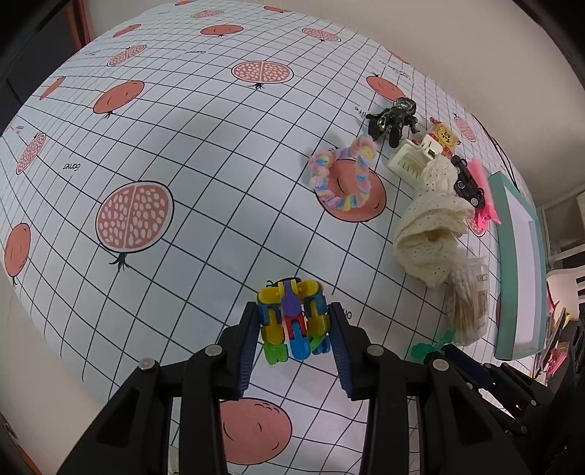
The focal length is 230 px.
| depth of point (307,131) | 20 cm |
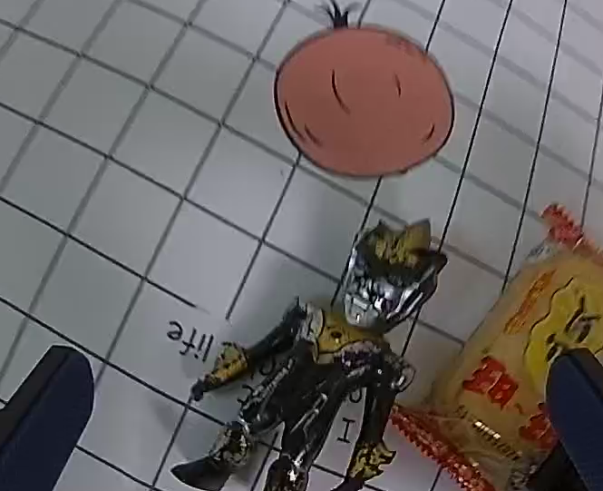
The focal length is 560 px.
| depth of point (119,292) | 17 cm |
